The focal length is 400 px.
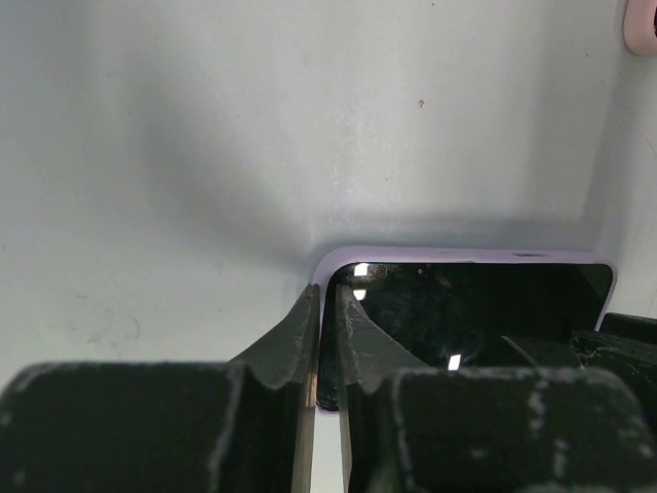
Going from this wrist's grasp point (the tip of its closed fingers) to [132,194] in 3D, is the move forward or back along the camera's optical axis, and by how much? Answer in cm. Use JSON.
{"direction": "back", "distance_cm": 2.2}

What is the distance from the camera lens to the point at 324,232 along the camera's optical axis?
150mm

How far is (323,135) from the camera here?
138 mm

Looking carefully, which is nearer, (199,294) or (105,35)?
(105,35)

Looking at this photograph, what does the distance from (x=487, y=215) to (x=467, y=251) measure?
18 millimetres

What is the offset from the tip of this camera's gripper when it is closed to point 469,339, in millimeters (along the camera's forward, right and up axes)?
(27, 63, -22)

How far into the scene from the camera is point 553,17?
0.148 m

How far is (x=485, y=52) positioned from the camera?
0.475 feet

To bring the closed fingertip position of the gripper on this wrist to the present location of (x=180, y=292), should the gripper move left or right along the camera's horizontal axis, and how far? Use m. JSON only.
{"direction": "left", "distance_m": 0.052}

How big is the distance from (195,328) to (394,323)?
0.077m

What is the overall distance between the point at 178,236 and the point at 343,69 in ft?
0.259

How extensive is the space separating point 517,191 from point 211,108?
126 millimetres

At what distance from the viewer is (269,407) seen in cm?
4.5

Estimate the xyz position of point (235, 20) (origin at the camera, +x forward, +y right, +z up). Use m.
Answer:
(0.119, -0.029, 0.069)

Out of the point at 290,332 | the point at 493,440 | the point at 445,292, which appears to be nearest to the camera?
the point at 493,440

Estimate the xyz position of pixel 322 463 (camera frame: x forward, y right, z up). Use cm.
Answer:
(18.8, -0.4, -10.1)

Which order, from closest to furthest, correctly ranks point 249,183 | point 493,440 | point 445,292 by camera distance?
point 493,440 < point 249,183 < point 445,292

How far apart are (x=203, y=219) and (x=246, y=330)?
4.6 centimetres

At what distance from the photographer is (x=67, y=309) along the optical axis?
13.4cm

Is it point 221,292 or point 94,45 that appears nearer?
point 94,45

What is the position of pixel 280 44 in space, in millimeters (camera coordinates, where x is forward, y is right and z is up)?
(125, -16, 64)

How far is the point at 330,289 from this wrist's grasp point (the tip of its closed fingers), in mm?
4

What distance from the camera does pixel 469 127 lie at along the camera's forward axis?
0.153 m

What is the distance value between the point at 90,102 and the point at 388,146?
3.78 inches

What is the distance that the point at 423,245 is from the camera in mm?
164

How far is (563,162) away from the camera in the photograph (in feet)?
0.559
